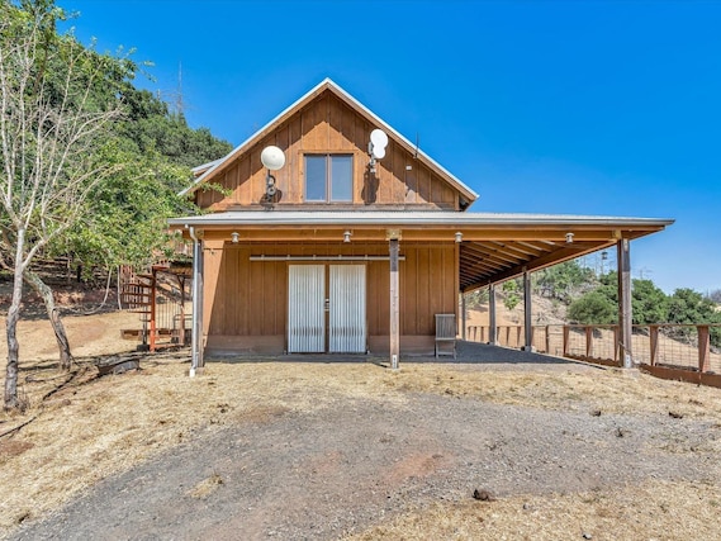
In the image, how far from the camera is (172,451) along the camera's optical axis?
449 cm

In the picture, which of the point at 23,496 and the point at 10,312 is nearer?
the point at 23,496

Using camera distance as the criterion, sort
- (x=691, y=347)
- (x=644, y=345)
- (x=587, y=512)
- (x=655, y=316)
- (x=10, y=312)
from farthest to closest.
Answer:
(x=655, y=316) > (x=644, y=345) > (x=691, y=347) > (x=10, y=312) > (x=587, y=512)

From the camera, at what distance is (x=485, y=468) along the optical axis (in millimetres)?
3658

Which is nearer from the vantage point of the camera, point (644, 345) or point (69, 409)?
point (69, 409)

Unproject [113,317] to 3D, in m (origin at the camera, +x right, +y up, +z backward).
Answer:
(-9.32, -1.76, -16.72)

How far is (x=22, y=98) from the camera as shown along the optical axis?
609cm

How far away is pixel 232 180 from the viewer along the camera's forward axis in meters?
10.7

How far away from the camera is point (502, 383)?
6.71m

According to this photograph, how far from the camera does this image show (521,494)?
3.21m

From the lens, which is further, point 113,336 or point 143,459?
point 113,336

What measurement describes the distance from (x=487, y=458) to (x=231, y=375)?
4.92 metres

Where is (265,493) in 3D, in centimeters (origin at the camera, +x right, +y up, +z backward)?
(-75, -175, -345)

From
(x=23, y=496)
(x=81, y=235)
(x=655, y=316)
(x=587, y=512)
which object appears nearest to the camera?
(x=587, y=512)

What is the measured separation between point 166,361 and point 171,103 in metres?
33.3

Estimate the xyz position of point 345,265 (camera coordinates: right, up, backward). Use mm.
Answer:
(-339, 120, -9912)

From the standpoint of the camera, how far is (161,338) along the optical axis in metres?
14.5

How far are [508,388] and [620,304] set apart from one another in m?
3.15

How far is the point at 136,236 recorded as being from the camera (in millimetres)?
8270

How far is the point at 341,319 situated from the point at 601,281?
1214 inches

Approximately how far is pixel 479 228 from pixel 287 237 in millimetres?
3447

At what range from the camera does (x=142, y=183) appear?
27.5 ft

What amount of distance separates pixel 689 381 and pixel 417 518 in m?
6.71
